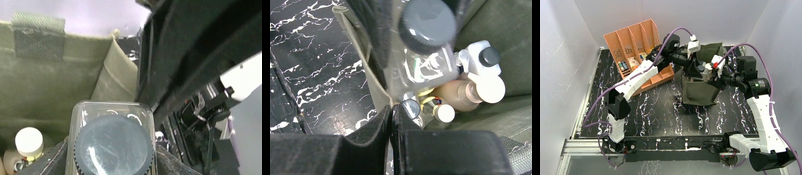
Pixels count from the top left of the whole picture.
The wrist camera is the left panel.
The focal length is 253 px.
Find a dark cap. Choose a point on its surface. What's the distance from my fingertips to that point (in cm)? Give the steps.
Where the fingertips would meet: pixel (111, 150), depth ≈ 14.9 cm
Dark cap: pixel (113, 154), depth ≈ 10.8 cm
Ahead = object depth - fingertip depth = 10.8 - 14.9 = -4.1 cm
Right of the fingertips ≈ 0.1 cm
Down from the fingertips ≈ -0.3 cm
Straight-line distance = √(ahead² + right² + down²) = √((-4.1)² + 0.1² + (-0.3)²) = 4.1 cm
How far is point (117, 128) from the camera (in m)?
0.114
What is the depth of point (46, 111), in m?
0.288
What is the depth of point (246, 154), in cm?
55.2
